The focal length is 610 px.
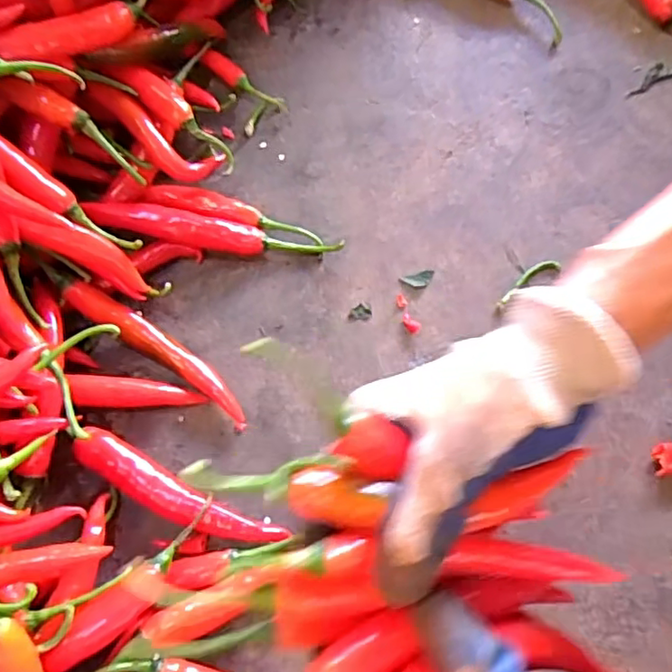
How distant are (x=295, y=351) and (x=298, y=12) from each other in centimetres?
26.0

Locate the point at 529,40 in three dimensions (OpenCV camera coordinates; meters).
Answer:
(0.145, -0.221, 0.456)

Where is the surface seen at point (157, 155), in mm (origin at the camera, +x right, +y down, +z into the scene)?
(-113, -114, 387)

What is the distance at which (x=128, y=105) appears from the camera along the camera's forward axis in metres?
0.39

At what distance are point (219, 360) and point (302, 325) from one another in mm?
57

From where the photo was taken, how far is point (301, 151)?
1.409 feet

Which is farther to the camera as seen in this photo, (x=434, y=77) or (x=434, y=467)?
(x=434, y=77)

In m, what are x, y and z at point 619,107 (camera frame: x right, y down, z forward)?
(0.203, -0.164, 0.439)

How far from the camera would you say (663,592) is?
34.5 cm

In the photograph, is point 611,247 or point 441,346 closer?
point 611,247

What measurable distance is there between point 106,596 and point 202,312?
6.77 inches

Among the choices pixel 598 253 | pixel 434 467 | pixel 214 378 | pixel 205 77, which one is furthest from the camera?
pixel 205 77

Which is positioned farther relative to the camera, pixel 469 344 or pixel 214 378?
pixel 214 378

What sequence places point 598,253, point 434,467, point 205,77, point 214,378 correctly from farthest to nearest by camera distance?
point 205,77
point 214,378
point 598,253
point 434,467

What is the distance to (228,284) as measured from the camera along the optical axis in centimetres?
40.0

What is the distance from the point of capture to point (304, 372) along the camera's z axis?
1.266 ft

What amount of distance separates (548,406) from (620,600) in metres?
0.19

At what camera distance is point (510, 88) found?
17.44 inches

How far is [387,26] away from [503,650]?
16.67 inches

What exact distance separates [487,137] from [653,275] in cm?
22.9

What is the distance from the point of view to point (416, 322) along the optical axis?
395mm

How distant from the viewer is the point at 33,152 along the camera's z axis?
1.214ft

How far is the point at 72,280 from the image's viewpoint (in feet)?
1.20
